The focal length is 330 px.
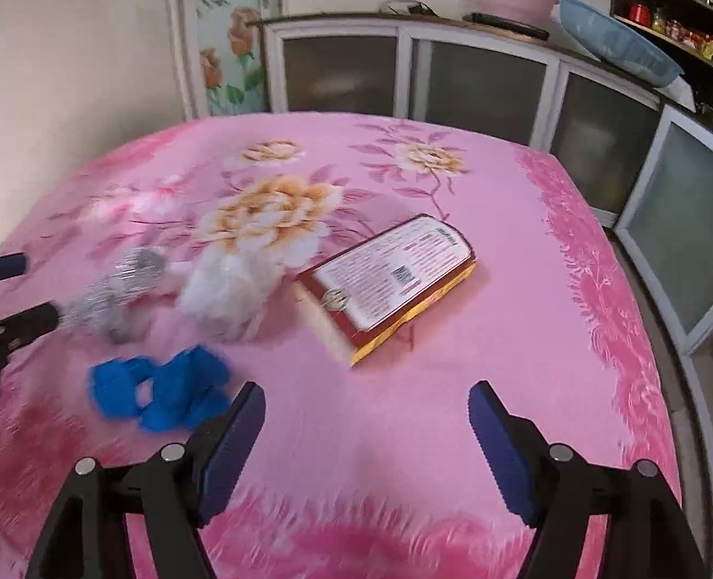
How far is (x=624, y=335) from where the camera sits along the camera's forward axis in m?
0.203

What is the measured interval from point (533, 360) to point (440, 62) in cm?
96.5

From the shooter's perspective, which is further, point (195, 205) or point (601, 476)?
point (195, 205)

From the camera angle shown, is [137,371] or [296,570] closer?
[296,570]

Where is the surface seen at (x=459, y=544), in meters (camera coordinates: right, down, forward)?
(0.049, 0.123, 0.120)

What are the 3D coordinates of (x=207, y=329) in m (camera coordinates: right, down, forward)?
(-0.095, 0.025, 0.196)

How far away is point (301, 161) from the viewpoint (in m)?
0.367

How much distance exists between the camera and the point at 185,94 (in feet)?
4.900

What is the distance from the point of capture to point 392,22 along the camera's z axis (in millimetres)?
726

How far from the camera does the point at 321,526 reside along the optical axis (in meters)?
0.129

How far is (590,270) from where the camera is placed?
0.256 meters

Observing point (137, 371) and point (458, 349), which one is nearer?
point (137, 371)

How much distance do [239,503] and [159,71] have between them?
197.8cm

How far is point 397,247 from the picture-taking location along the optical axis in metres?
0.215

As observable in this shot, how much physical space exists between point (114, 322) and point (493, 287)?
0.278 m

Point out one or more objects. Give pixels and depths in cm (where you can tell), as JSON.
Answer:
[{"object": "box", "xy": [392, 285], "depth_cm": 19.7}, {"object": "tissue", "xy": [230, 285], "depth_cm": 18.8}, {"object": "narrow floor strip", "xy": [655, 327]}]

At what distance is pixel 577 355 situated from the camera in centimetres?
19.3

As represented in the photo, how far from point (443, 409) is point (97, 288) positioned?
0.251m
